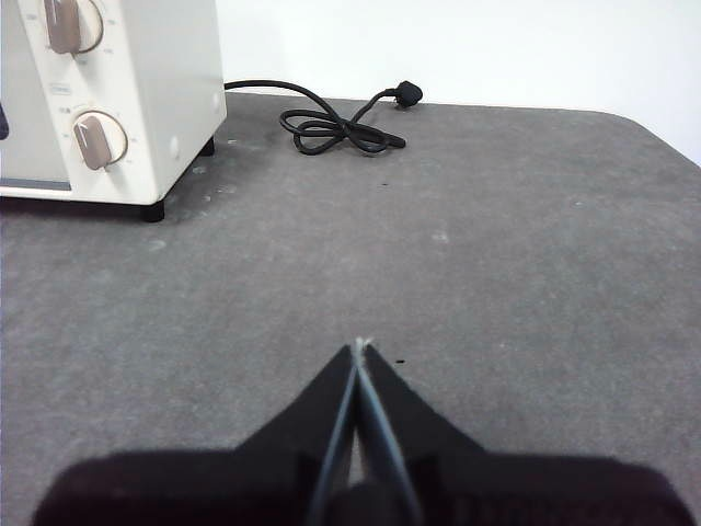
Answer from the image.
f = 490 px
Operator: Where along the depth axis is the spot at [9, 148], counting from the camera? Roughly is fine.
Robot: 14 inches from the camera.
Operator: Which is farther away in this picture, the spot at [596, 233] or the spot at [684, 50]?
Robot: The spot at [684, 50] is further.
Operator: Give an estimate of the distance between the spot at [133, 293] and the spot at [173, 210]. Roughly is fine.
Robot: They're about 4 inches apart.
Operator: Is it the case that the spot at [133, 293] is closer to the camera than the spot at [173, 210]? True or false?
Robot: true
Operator: Along the optical axis, what's the offset from the spot at [48, 307] to the spot at [436, 104]? Roughly is fine.
Robot: Around 16 inches, I think.
Operator: Kindly provide the distance between the spot at [436, 104] and the spot at [684, 50]. Roughly is fine.
Robot: My estimate is 13 inches.
Operator: Now find how far the spot at [596, 233] is from the spot at [48, 307]. Roughly is fine.
Robot: About 16 inches, straight-line.
